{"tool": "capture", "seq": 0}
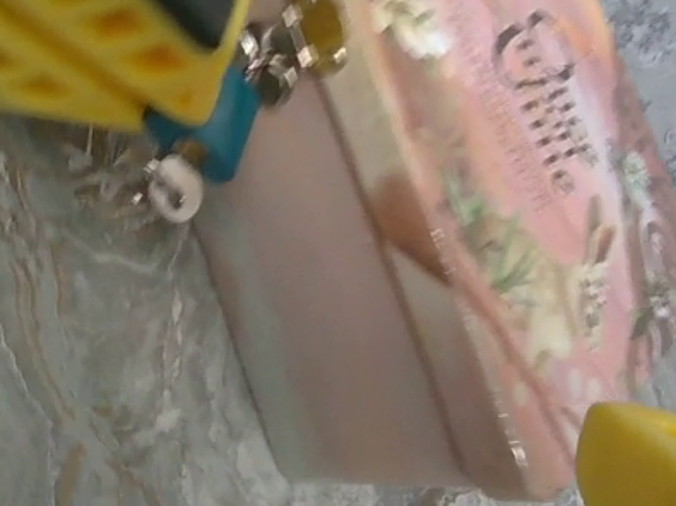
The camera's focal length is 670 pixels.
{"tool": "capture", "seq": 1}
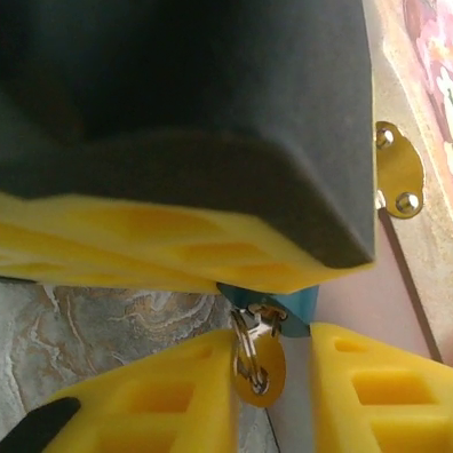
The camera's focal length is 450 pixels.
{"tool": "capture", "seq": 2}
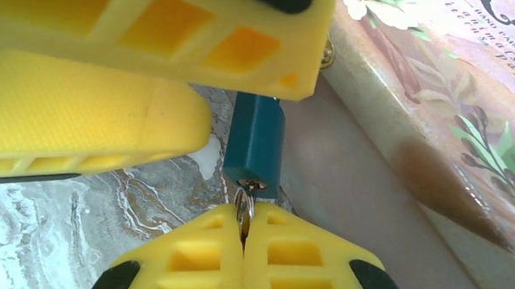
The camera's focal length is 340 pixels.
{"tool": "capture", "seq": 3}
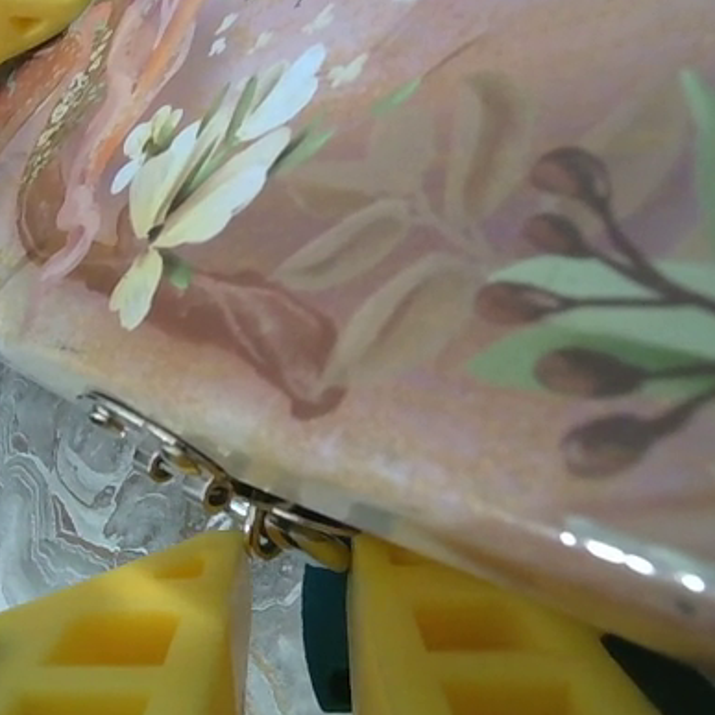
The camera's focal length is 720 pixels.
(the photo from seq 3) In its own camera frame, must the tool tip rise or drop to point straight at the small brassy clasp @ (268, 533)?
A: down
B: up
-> B
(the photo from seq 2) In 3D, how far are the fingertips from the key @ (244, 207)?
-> 8mm
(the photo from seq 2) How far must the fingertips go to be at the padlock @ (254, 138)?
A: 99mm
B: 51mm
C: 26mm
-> C
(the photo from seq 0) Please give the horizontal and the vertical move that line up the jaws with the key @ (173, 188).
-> 20mm to the left, 12mm up
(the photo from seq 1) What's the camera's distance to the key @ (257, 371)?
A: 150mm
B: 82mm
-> B
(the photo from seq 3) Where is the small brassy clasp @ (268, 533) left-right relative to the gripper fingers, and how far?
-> 3mm to the left
